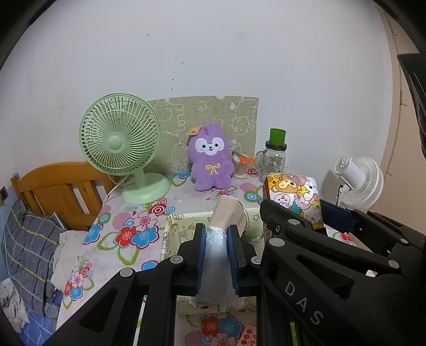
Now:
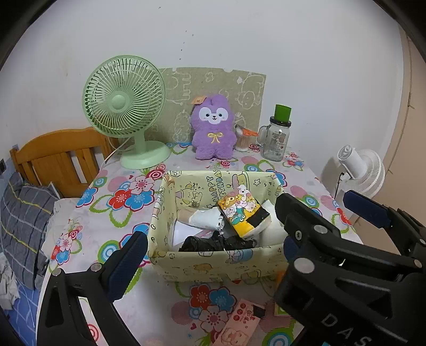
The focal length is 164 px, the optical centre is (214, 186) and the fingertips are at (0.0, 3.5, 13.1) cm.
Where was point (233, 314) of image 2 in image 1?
[240, 339]
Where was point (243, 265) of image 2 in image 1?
[247, 297]
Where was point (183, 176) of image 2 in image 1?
[185, 218]
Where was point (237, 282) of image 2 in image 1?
[242, 311]
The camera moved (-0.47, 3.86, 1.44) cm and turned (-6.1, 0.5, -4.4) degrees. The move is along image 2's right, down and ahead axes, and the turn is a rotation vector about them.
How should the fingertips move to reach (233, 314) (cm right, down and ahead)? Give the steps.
Match in image 1: (240, 339)
Lens distortion: too large to triangulate
Depth: about 17.2 cm
Right of the camera: about 2.5 cm
Down from the camera: about 17.5 cm
From the fingertips = (right, down, depth) - fingertips = (2.5, 17.5, 17.2) - (0.0, 3.5, 13.1) = (2.5, 14.0, 4.1) cm
Would closing now pinch that exact spot? no
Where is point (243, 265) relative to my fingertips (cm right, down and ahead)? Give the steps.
Match in image 1: (247, 297)
Lens distortion: too large to triangulate
Depth: about 17.7 cm
Right of the camera: about 3.4 cm
Down from the camera: about 9.4 cm
From the fingertips = (right, down, depth) - fingertips = (3.4, 9.4, 17.7) - (0.0, 3.5, 13.1) = (3.4, 5.9, 4.6) cm
Would closing now pinch that exact spot? no
